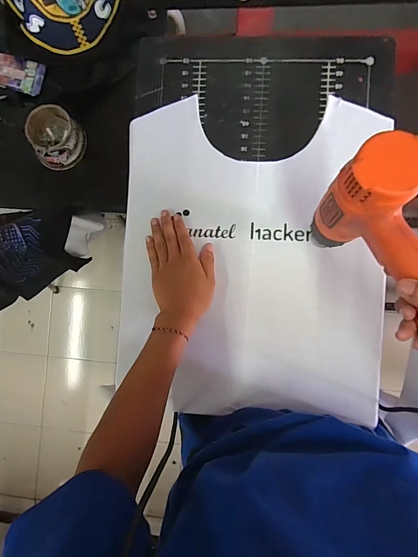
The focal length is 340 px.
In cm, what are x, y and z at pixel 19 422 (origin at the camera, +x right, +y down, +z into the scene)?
(-91.3, 69.4, 150.4)

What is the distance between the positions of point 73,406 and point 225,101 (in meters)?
1.441

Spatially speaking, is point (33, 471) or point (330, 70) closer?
point (330, 70)

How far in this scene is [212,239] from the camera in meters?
0.543

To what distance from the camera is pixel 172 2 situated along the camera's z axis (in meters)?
0.675

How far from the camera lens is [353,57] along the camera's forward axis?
575mm

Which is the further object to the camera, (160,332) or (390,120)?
(390,120)

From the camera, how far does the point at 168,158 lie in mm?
550

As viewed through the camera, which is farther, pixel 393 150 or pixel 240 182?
pixel 240 182

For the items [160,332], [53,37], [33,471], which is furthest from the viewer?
[33,471]

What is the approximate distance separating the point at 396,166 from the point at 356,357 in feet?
1.040

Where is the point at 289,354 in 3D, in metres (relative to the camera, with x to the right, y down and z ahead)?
(0.117, 0.115, 0.521)

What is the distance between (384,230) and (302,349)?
9.29 inches

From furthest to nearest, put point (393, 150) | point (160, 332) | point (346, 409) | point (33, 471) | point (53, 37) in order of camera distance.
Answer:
point (33, 471)
point (53, 37)
point (346, 409)
point (160, 332)
point (393, 150)

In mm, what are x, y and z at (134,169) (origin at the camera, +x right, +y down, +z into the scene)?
(-125, -175, 549)

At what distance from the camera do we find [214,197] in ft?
1.804

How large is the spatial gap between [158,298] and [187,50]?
399mm

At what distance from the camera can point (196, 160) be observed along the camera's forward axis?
1.811 ft

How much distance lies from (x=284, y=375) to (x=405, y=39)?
612 mm

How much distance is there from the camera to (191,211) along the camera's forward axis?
544 millimetres

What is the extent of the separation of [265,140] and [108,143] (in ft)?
0.980

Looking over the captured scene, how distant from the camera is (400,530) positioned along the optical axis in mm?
288

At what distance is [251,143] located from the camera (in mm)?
558
